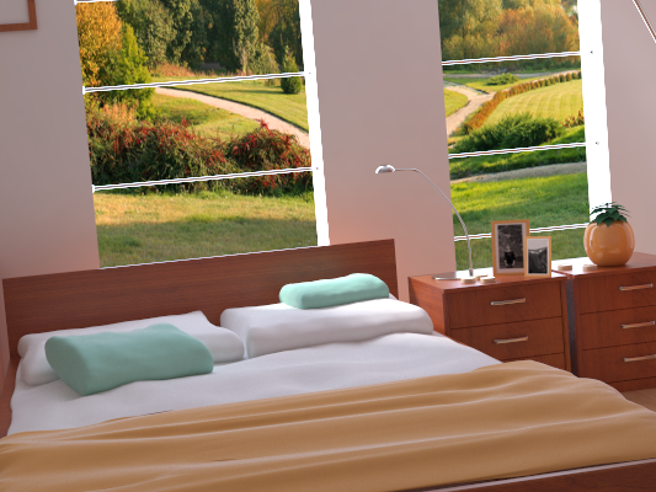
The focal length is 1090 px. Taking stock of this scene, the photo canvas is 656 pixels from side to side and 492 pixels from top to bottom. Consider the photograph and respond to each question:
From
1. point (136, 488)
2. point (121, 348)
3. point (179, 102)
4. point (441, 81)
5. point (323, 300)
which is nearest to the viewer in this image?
point (136, 488)

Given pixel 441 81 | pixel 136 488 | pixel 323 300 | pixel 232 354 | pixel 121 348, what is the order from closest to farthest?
pixel 136 488 < pixel 121 348 < pixel 232 354 < pixel 323 300 < pixel 441 81

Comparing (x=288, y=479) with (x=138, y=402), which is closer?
(x=288, y=479)

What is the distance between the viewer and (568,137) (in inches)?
250

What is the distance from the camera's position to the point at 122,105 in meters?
6.07

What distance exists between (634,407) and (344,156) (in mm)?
2034

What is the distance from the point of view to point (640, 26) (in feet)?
14.8

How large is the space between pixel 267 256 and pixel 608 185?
1.52 meters

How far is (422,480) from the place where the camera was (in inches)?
83.3

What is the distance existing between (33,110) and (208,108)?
7.53 ft

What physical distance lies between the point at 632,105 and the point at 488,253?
6.67ft

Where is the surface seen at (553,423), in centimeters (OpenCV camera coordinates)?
(48, 38, 237)

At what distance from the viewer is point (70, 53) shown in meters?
3.97

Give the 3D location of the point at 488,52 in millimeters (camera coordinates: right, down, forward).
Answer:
(914, -1113, 6315)

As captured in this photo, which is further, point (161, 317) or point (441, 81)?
point (441, 81)

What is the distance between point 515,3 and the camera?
6281mm

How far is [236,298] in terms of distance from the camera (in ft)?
13.0

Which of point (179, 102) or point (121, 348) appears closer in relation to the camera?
point (121, 348)

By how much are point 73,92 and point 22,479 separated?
6.79ft

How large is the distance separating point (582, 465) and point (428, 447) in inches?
11.7

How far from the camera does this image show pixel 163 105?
20.1ft

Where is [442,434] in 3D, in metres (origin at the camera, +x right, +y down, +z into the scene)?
(0.24, 0.40, 2.36)

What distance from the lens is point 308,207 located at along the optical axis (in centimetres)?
636
